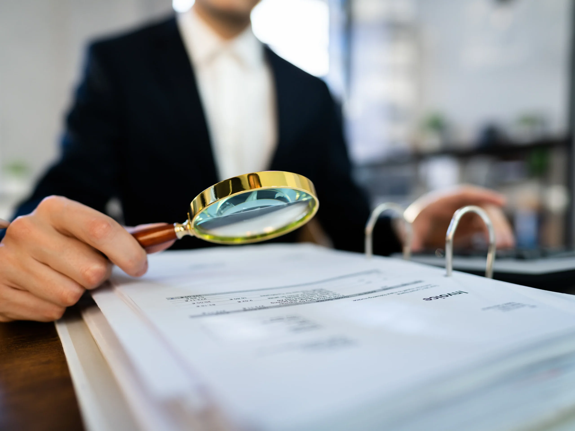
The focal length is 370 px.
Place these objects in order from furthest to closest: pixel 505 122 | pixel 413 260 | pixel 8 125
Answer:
pixel 8 125
pixel 505 122
pixel 413 260

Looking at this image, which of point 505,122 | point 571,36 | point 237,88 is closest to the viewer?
point 237,88

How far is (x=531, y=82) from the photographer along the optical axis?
2125 millimetres

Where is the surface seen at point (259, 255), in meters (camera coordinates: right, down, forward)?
(-0.04, 0.06, 0.54)

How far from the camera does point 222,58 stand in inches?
44.8

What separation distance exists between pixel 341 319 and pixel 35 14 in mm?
3555

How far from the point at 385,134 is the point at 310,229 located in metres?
2.26

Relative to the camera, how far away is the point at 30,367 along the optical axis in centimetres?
25

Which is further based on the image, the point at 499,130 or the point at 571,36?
the point at 499,130

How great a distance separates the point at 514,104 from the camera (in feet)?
7.34

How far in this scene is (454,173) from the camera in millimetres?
2572

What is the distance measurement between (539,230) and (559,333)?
2353mm

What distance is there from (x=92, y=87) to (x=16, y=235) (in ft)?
2.40

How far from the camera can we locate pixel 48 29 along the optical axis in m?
2.82

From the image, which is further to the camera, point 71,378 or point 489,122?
point 489,122

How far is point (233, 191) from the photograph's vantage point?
0.31 metres

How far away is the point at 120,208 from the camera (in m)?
1.14

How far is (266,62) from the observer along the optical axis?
1.20 meters

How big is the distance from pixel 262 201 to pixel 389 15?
10.6 ft

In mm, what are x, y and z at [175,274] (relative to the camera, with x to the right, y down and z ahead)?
(-123, 65, 407)

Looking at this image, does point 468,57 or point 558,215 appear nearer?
point 558,215

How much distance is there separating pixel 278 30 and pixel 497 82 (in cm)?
170

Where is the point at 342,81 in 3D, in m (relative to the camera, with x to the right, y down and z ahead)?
(0.49, -1.20, 3.32)
